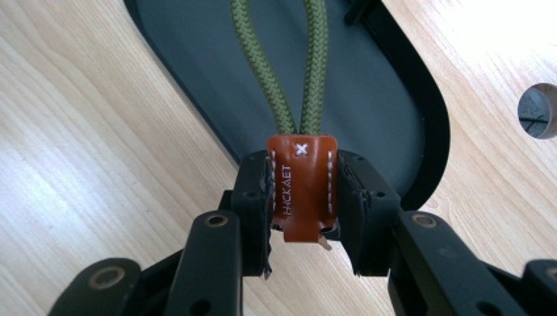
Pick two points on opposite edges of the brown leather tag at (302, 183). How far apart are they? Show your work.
Physical size ≈ 3.7 cm
Edges: (302, 134), (302, 241)
Size in pixels = 241 - 134 = 107 px
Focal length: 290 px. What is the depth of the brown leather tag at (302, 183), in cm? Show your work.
Distance from the camera = focal length × physical size / size in pixels = 290 × 3.7 / 107 = 10.0 cm
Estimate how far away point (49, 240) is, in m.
0.219
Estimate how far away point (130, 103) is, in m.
0.223
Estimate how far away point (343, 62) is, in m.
0.234
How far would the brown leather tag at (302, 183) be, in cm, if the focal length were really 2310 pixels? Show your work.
Distance from the camera = focal length × physical size / size in pixels = 2310 × 3.7 / 107 = 79.9 cm
